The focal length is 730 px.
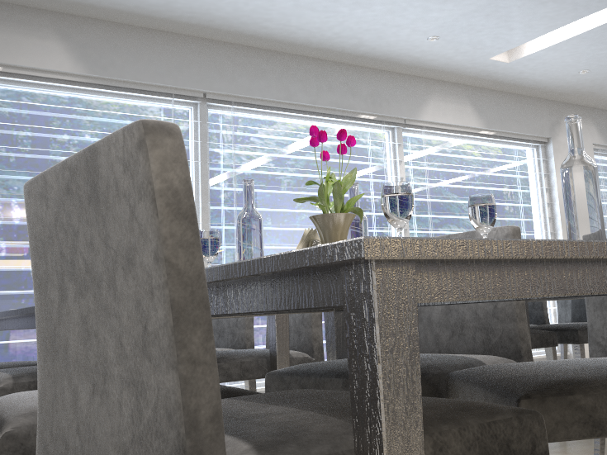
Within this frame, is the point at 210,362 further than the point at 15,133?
No

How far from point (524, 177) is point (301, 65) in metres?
2.62

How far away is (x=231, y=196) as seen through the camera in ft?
17.0

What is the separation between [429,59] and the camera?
5646 mm

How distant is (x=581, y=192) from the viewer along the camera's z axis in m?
1.00

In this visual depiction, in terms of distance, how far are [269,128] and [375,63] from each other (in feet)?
3.39

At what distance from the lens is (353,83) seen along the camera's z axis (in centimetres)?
567

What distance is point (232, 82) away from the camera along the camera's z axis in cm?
511

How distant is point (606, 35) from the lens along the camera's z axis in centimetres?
526

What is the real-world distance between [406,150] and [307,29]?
5.23ft

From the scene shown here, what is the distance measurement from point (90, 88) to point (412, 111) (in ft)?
8.52

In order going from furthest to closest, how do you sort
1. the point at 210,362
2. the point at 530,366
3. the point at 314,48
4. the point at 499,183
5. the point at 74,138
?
the point at 499,183, the point at 314,48, the point at 74,138, the point at 530,366, the point at 210,362

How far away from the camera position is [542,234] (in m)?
6.84

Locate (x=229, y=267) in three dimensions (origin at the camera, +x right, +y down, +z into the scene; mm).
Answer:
(-85, 45, 851)

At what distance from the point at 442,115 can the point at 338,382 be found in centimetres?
487

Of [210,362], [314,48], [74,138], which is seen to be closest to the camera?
[210,362]

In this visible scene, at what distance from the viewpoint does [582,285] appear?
0.83m

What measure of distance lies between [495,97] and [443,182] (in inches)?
38.4

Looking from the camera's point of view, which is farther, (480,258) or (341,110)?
(341,110)

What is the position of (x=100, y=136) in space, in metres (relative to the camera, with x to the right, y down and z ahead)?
(-1.30, -0.59, 4.75)

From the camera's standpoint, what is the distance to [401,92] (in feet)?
19.4

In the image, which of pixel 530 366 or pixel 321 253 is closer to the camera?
pixel 321 253

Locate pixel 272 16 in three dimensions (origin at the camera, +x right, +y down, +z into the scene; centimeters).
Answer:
(-20, -138, 470)
